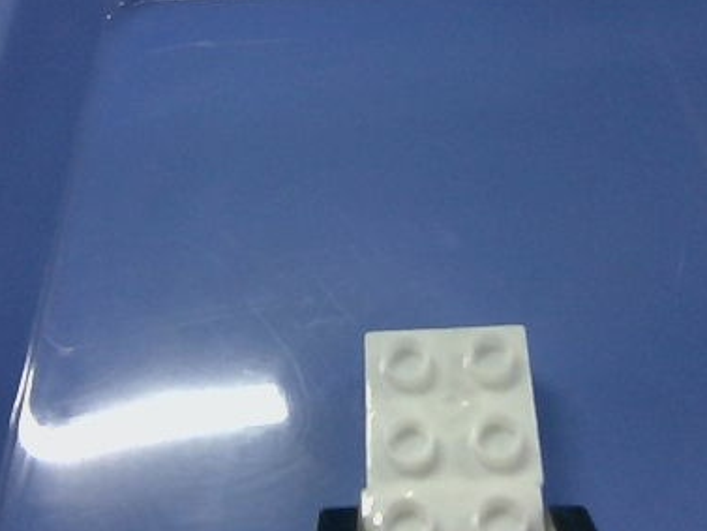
For this image, is the camera closer to the blocks @ (458, 455) or not, when compared with the spot at pixel (512, 100)? Answer: yes
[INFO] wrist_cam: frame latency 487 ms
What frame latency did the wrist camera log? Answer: The wrist camera logged a frame latency of 487 ms.
What's the range from the camera to the tray floor @ (255, 173)? (Unit: cm) Answer: 22.2
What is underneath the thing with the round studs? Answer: the blue tray floor
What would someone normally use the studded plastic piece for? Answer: building toy structures
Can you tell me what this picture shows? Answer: White studded toy bricks are seen from above between dark gripper tips, over a shiny blue tray with a bright light reflection.
